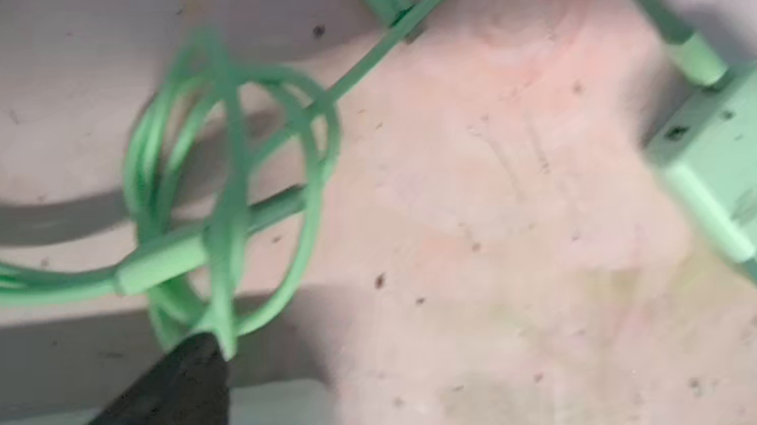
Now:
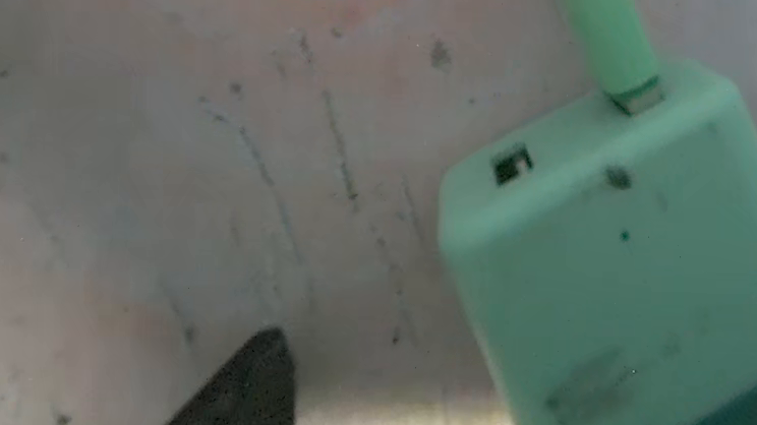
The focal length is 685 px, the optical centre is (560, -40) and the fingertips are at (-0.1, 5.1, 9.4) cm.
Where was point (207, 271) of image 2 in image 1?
[480, 213]
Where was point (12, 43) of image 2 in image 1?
[382, 110]
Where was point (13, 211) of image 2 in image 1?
[388, 194]
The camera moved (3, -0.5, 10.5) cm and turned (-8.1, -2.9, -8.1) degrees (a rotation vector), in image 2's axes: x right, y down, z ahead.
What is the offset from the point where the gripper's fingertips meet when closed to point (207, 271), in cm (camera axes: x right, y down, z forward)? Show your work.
Match in image 1: (480, 213)
Lens distortion: small
Without the rotation = (480, 213) rotated by (8.1, 2.9, 8.1) degrees = (491, 96)
Disparity in x = 491 - 207 = 284 px
Pixels from centre = 491 - 560 = -69 px
Depth = (focal length * move right - pixels from centre * move ahead) / disparity = (685 * 3 - (-69) * 10.5) / 284 = (2055 - (-724.5)) / 284 = 2779.5 / 284 = 9.8 cm
Right of the camera: about -5.0 cm
Down from the camera: about 4.1 cm
From the fingertips = (right, down, depth) - fingertips = (-5.0, 4.1, 9.8) - (-0.1, 5.1, 9.4) = (-4.9, -1.0, 0.4) cm
Between the fingers? maybe
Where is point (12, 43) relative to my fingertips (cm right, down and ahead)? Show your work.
Match in image 1: (382, 110)
Lens distortion: small
Without the rotation = (382, 110) rotated by (8.1, 2.9, 8.1) degrees = (409, -13)
Disparity in x = 409 - 12 = 397 px
Pixels from centre = 409 - 560 = -151 px
Depth = (focal length * move right - pixels from centre * move ahead) / disparity = (685 * 3 - (-151) * 10.5) / 397 = (2055 - (-1585.5)) / 397 = 3640.5 / 397 = 9.2 cm
Right of the camera = (x - centre x) * depth / focal length = (12 - 560) * 9.2 / 685 = -7.4 cm
Down from the camera = (y - centre y) * depth / focal length = (43 - (-40)) * 9.2 / 685 = 1.1 cm
From the fingertips = (right, down, depth) - fingertips = (-7.4, 1.1, 9.2) - (-0.1, 5.1, 9.4) = (-7.3, -4.0, -0.2) cm
Between the fingers? no
